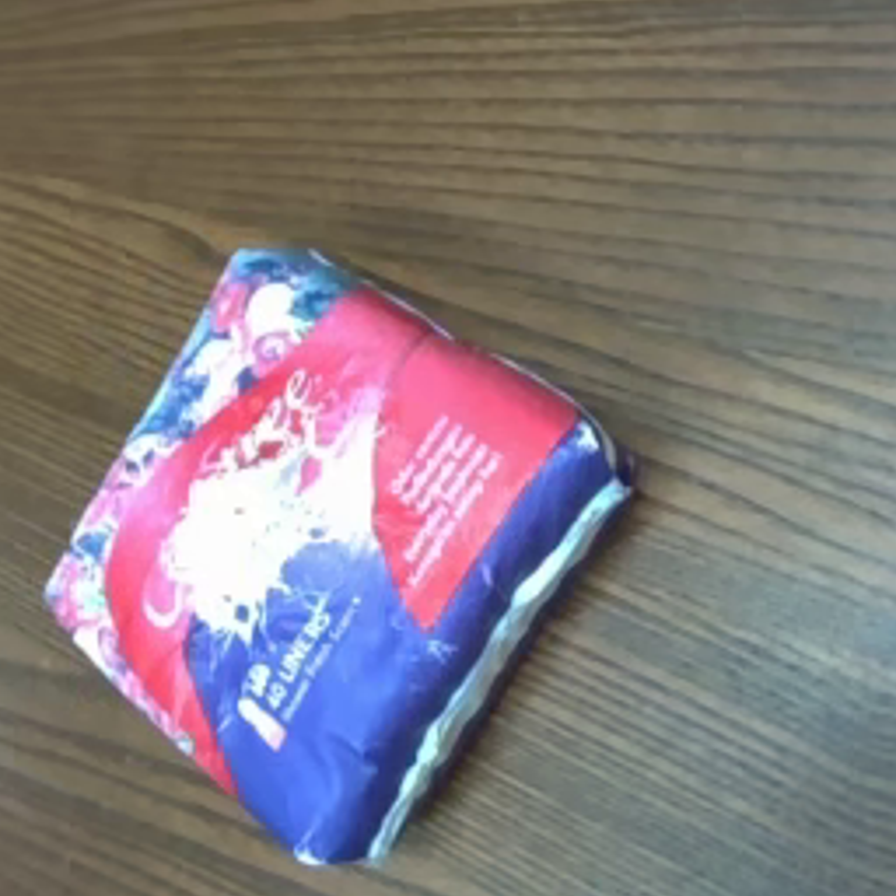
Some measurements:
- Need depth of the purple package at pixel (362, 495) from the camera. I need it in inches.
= 11.2
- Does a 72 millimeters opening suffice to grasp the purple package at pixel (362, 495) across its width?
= Nope
